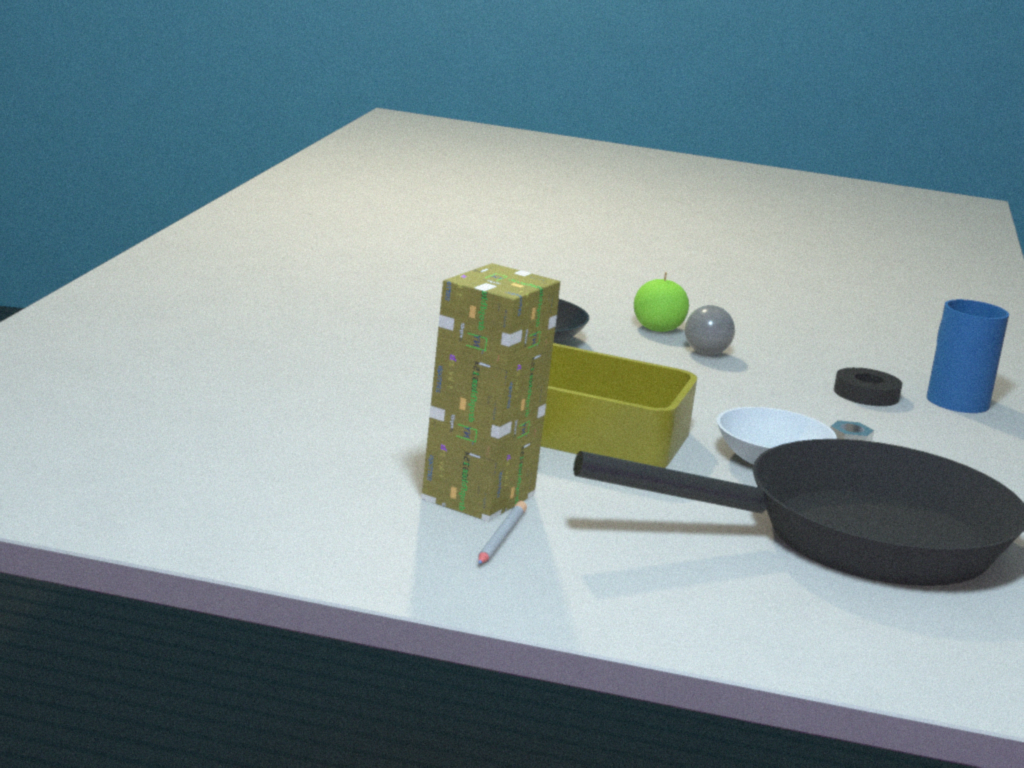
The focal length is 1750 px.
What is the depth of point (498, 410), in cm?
145.2
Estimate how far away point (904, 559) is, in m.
1.43
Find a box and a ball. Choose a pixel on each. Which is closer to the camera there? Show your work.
Box: pixel (489, 389), depth ≈ 145.1 cm
Ball: pixel (710, 330), depth ≈ 195.5 cm
Depths: 145.1 < 195.5
Closer: box
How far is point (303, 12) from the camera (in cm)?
392.1
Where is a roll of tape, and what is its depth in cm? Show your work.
Pixel: (868, 386)
Edge pixels: (835, 380), (900, 392)
Size in pixels = √((900 - 835)² + (392 - 380)²) = 66 px
Real size ≈ 7.0 cm
Distance = focal length × real size / size in pixels = 1750 × 7.0 / 66 = 185.6 cm
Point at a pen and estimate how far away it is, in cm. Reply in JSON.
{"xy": [502, 532], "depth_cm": 144.5}
